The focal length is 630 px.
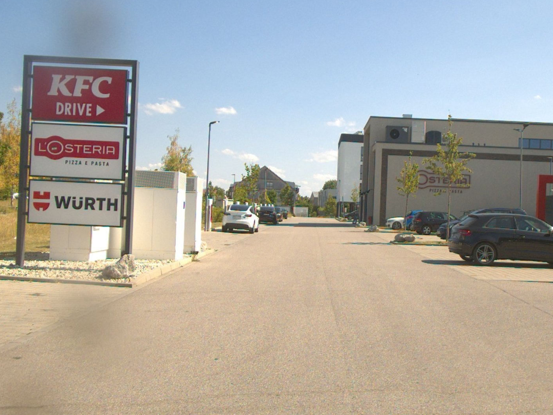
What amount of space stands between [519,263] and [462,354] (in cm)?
1252

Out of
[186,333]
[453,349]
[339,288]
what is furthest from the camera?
[339,288]

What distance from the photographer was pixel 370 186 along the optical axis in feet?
188

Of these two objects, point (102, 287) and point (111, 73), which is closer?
point (102, 287)

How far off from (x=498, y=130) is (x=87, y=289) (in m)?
51.4

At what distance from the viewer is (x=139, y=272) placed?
1375cm

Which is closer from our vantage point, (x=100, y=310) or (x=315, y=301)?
(x=100, y=310)

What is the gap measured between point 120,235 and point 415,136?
42.6 m

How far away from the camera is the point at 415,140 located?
55.6m

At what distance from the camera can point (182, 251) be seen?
17.5 metres

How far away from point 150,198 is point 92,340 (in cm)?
965

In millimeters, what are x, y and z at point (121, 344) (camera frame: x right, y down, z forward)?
(-1721, 1453, 7193)

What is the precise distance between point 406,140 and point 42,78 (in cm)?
4504

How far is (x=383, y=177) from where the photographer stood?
5395 cm

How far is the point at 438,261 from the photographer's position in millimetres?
18076

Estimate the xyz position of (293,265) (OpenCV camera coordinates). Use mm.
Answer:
(444, 1470, 16981)

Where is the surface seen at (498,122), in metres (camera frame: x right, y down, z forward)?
(20.54, -7.54, 57.68)

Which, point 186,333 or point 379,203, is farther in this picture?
point 379,203

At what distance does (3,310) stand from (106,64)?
6.03 metres

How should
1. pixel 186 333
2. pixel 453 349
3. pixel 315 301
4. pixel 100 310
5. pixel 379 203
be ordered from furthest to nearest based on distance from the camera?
pixel 379 203 → pixel 315 301 → pixel 100 310 → pixel 186 333 → pixel 453 349

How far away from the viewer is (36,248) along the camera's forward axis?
63.1 ft

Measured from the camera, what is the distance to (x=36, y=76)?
13.8 m

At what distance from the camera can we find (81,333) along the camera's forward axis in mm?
7941
